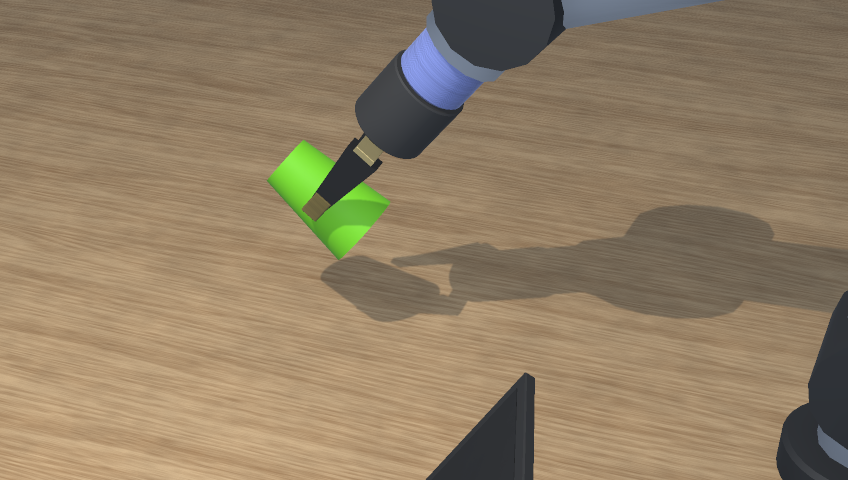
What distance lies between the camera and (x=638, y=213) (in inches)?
54.70

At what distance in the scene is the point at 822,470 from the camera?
958mm

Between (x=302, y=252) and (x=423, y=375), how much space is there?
25.0cm

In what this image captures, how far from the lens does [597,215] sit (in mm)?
1383

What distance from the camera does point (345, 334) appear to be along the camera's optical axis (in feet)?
3.83

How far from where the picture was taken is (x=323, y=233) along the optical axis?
109.8 centimetres

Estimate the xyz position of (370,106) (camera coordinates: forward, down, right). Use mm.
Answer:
(1020, -111, -45)

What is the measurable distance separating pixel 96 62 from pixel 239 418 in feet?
2.81

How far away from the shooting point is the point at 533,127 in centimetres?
158.5

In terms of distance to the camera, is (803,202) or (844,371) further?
(803,202)

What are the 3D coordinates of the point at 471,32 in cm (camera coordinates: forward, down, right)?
(92.7, -15.7, 3.6)

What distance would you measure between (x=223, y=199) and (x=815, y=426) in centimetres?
70.3

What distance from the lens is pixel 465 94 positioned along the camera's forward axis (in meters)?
1.00

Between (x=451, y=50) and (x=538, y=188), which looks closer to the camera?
(x=451, y=50)

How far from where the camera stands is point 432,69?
3.209 ft

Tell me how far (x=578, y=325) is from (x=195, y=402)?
14.73 inches

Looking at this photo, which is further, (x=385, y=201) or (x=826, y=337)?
(x=385, y=201)
